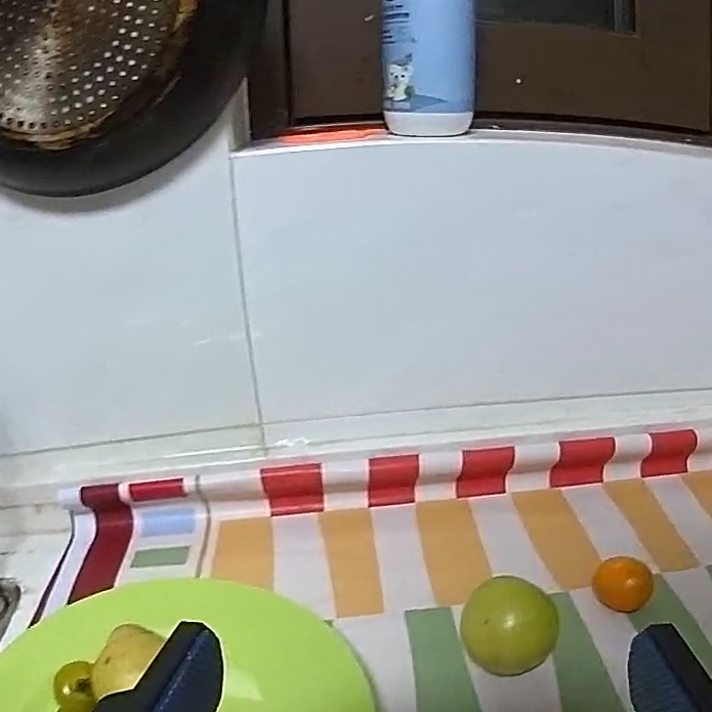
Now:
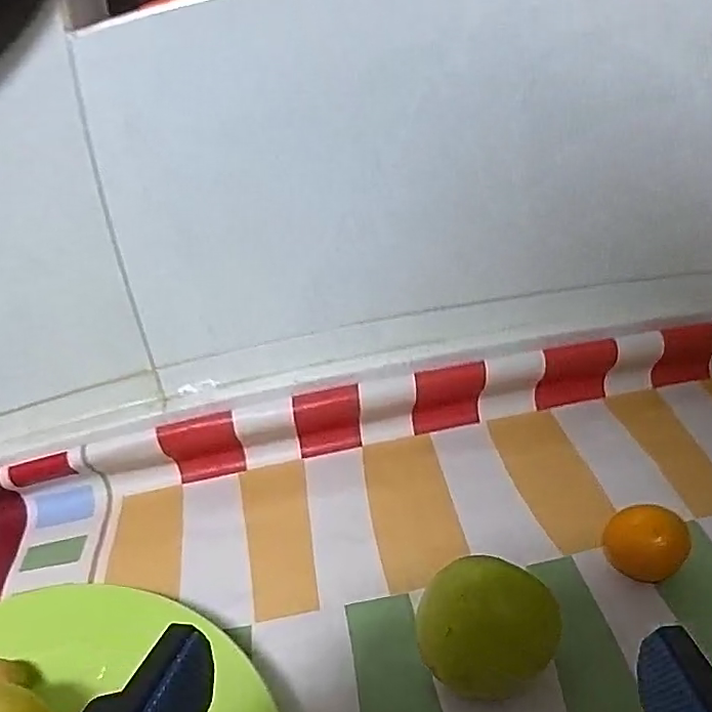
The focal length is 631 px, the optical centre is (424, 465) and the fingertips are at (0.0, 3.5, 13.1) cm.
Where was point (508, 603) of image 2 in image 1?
[523, 613]
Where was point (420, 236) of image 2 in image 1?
[479, 348]
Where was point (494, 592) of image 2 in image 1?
[513, 604]
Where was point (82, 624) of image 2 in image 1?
[195, 608]
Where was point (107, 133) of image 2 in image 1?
[253, 238]
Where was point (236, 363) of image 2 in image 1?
[327, 427]
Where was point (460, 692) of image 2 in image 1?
[486, 668]
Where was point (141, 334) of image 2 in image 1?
[256, 395]
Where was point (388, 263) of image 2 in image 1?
[454, 365]
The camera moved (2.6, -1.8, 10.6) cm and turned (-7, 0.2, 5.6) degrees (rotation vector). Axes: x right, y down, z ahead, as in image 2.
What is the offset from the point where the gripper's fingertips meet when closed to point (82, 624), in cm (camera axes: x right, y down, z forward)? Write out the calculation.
Match in image 1: (195, 608)
Lens distortion: too large to triangulate
Depth by eye ≈ 23.7 cm
Right of the camera ≈ -14.8 cm
Down from the camera ≈ 6.9 cm
Offset = (right, down, depth) - fingertips = (-14.8, 6.9, 23.7) - (0.0, 3.5, 13.1) = (-14.8, 3.4, 10.6) cm
If I closed now, would that point be between the fingertips? no
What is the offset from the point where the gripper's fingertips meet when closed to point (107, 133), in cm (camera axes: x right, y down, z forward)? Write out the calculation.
Match in image 1: (253, 238)
Lens distortion: too large to triangulate
Depth by eye ≈ 23.9 cm
Right of the camera ≈ -14.9 cm
Down from the camera ≈ -15.6 cm
Offset = (right, down, depth) - fingertips = (-14.9, -15.6, 23.9) - (0.0, 3.5, 13.1) = (-14.9, -19.1, 10.8) cm
If I closed now, would that point be between the fingertips? no
